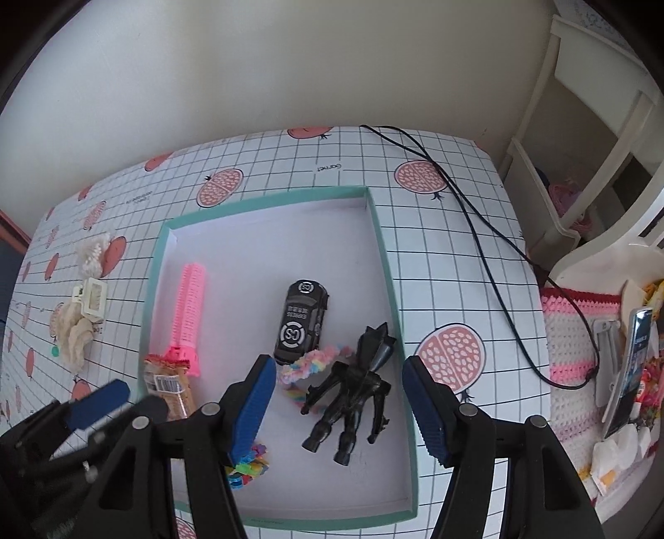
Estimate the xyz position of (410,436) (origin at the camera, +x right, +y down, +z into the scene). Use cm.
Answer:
(5.3, 10.4, 15.8)

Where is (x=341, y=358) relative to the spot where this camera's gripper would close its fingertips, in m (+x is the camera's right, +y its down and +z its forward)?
(0.003, 0.016, 0.070)

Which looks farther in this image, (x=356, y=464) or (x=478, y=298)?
(x=478, y=298)

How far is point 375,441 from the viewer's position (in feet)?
0.576

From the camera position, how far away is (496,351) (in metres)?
0.198

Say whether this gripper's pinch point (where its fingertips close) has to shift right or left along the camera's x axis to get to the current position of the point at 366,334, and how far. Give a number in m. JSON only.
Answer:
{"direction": "right", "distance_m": 0.021}

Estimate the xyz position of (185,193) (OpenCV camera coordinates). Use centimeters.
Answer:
(-21.5, -14.1, 29.7)

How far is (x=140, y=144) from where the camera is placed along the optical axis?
0.363 m

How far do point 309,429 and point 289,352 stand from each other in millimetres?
67

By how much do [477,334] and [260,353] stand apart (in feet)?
0.632

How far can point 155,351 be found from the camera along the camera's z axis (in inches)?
7.93

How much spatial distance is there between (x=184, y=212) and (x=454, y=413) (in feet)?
1.146

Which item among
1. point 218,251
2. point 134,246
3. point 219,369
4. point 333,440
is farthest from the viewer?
point 134,246

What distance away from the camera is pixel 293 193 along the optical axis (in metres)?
0.238

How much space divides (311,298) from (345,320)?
35 mm

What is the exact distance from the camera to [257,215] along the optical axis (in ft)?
0.832

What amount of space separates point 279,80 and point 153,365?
1.382ft

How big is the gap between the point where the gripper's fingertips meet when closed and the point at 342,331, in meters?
0.082

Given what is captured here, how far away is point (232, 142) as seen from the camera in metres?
0.330

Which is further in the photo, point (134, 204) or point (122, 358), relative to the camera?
point (134, 204)

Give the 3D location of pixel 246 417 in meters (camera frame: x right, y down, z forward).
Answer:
(-0.031, 0.043, 0.077)

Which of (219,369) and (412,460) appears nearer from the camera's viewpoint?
(412,460)

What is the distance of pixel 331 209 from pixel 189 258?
0.539 ft

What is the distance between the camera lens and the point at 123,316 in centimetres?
22.9

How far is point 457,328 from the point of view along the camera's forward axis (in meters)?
0.209

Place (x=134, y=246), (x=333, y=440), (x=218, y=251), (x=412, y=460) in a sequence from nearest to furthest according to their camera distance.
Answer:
(x=412, y=460) < (x=333, y=440) < (x=218, y=251) < (x=134, y=246)

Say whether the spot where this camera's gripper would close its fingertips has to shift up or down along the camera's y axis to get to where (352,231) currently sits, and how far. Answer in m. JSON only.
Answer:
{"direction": "up", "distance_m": 0.096}
